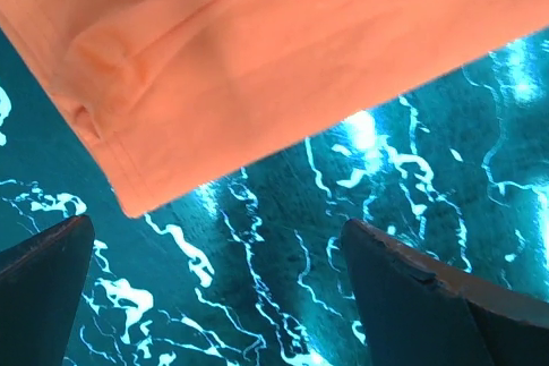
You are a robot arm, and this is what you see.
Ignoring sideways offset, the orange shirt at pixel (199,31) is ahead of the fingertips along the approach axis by 11.0 centimetres.
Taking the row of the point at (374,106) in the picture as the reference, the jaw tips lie below it.
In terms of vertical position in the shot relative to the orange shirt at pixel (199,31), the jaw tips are further down.
